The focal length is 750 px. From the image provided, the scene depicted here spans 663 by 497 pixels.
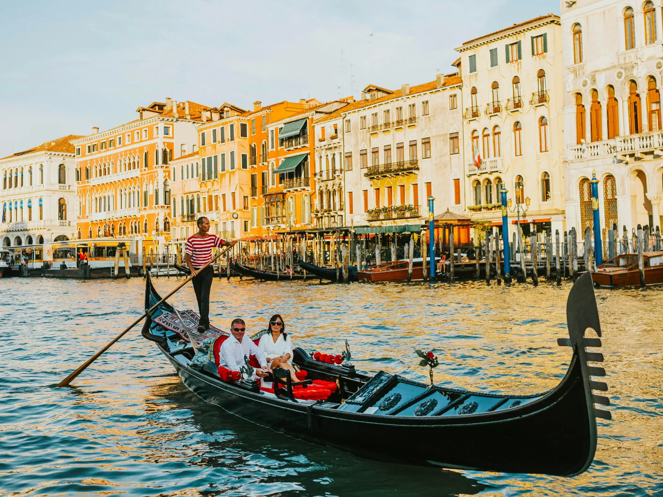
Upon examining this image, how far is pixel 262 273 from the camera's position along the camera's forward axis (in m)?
31.5

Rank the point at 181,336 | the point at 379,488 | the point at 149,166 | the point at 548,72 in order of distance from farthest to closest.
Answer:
the point at 149,166 → the point at 548,72 → the point at 181,336 → the point at 379,488

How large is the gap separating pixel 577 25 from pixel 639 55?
2936mm

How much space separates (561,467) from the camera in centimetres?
399

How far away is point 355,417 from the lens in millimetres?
4904

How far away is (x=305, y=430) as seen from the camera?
5.55 metres

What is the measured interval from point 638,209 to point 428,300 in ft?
37.9

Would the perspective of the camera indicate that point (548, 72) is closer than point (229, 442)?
No

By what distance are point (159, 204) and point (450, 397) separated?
4947 cm

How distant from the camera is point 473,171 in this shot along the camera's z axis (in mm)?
31233

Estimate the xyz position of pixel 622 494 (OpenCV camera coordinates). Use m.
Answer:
(1.76, 1.48, 4.49)

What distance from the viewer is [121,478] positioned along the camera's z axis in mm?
5147

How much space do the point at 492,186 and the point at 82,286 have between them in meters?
18.0

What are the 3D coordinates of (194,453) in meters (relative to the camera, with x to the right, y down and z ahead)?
(-1.04, 1.56, 5.71)

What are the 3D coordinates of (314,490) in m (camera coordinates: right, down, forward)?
(-0.11, 1.55, 4.80)

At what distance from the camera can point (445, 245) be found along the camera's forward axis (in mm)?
32034

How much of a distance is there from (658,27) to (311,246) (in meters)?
21.4

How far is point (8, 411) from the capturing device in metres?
7.23

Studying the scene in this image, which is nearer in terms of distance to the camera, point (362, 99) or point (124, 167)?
point (362, 99)

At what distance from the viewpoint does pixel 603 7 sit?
2619 cm

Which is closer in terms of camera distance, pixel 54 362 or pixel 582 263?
pixel 54 362

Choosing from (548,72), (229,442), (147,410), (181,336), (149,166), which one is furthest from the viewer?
(149,166)

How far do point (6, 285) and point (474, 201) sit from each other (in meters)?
21.9
